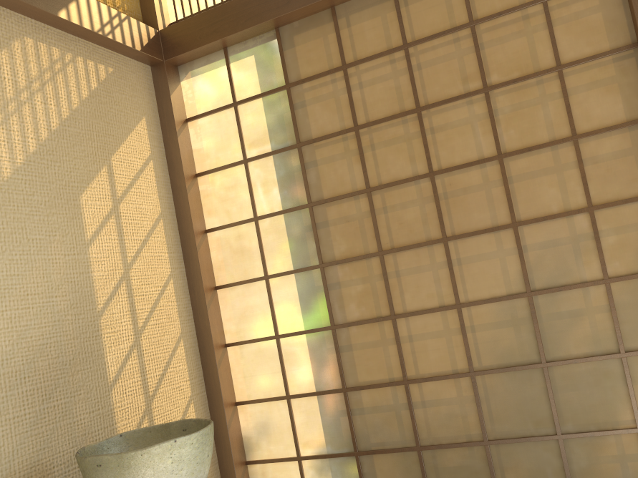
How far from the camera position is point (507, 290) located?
2.25 m

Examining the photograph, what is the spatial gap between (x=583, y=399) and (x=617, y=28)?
1259 mm

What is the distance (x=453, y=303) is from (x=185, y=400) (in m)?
1.12

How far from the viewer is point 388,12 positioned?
8.02 ft

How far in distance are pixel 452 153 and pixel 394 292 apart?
1.85 ft

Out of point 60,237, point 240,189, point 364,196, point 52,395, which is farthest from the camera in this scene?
point 240,189

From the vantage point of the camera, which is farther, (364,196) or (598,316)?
(364,196)

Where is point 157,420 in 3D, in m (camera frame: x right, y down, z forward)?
(-0.60, 0.67, 2.35)

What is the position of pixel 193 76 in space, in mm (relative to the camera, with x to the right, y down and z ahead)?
(-549, -711, 2805)

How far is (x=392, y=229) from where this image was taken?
2427 mm

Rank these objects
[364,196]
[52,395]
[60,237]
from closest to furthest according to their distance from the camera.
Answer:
[52,395]
[60,237]
[364,196]

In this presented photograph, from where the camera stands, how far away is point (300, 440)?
8.45 ft

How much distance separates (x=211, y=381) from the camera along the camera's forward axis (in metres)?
2.64

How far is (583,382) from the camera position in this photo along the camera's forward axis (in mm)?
2144

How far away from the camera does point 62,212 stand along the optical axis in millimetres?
2155

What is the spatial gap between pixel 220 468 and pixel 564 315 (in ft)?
4.91

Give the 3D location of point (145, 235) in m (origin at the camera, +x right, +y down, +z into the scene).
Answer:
(-0.68, -0.02, 2.51)

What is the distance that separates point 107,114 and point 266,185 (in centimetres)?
67

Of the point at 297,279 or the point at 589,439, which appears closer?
the point at 589,439

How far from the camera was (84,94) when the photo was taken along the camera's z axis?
2.38 meters

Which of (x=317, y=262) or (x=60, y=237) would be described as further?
(x=317, y=262)

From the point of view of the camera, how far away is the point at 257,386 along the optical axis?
266 cm

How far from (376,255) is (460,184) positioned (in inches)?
16.3
